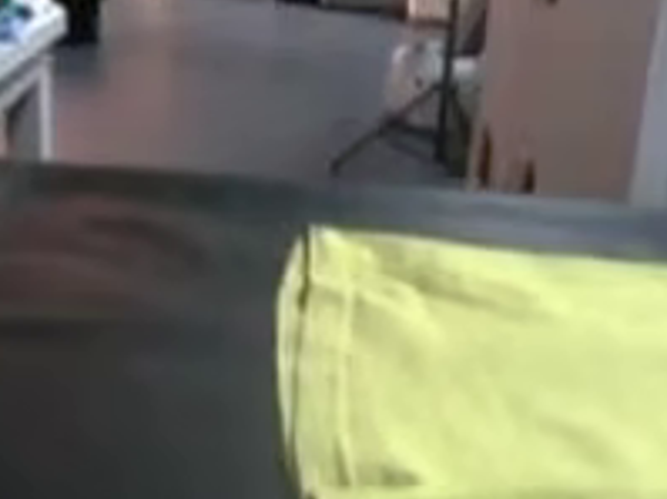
**Question:** Out of pixel 45,41 and pixel 226,195, which is closer in? Tell me briefly.
**Answer:** Should be pixel 226,195.

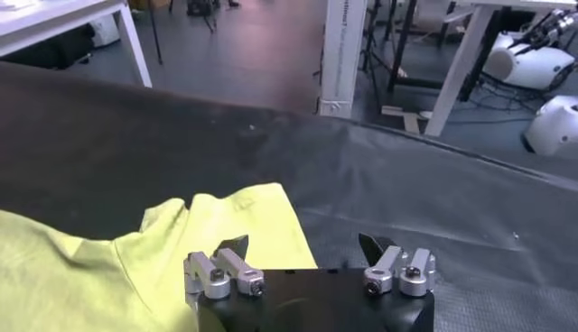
**Question:** Out of pixel 135,123 and the sleeve at 243,225, which is closer in? Tell me briefly.
**Answer:** Should be the sleeve at 243,225.

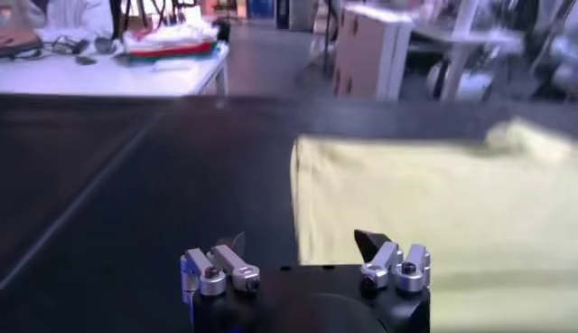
**Question:** Out of pixel 501,213 and pixel 373,77, which is closer in? Tell me briefly.
**Answer:** Should be pixel 501,213.

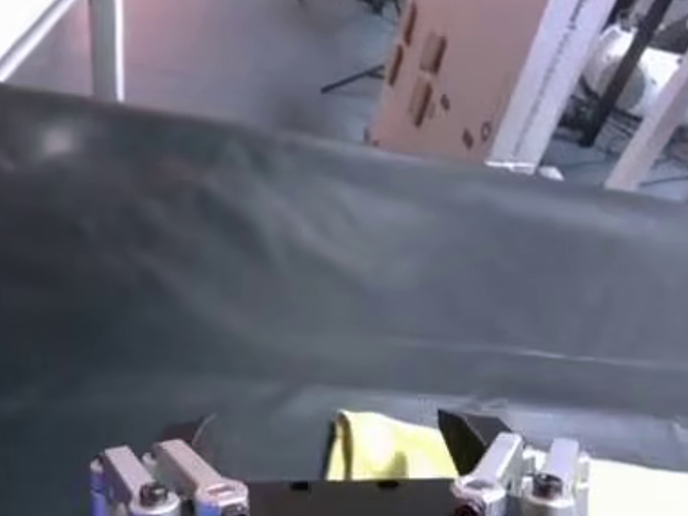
**Question:** Out of the shirt at 390,440 and pixel 375,346, which is closer in? Tell me briefly.
**Answer:** Should be the shirt at 390,440.

